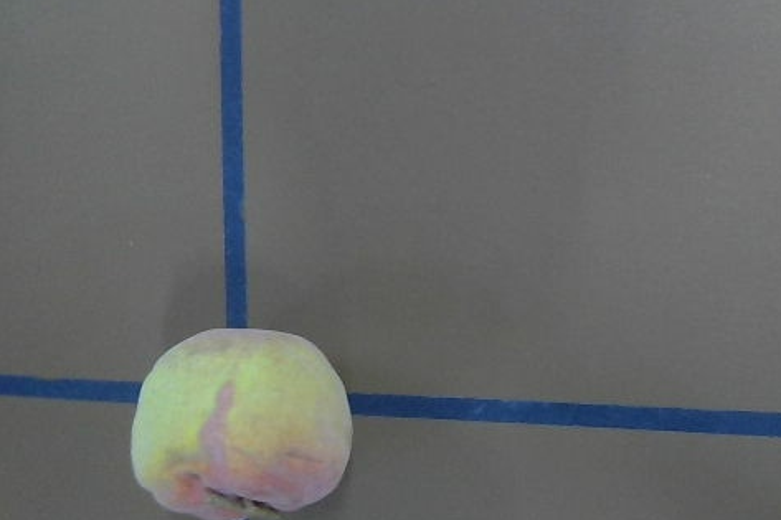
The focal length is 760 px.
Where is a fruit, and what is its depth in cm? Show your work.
Pixel: (241, 421)
Edges: (132, 425), (350, 425)
Size in the image = 350 - 132 = 218 px
True size ≈ 8.1 cm
Distance from the camera = focal length · true size / size in the image = 760 · 8.1 / 218 = 28.2 cm
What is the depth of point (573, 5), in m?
0.315
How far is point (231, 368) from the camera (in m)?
0.276
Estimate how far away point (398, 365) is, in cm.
33.0
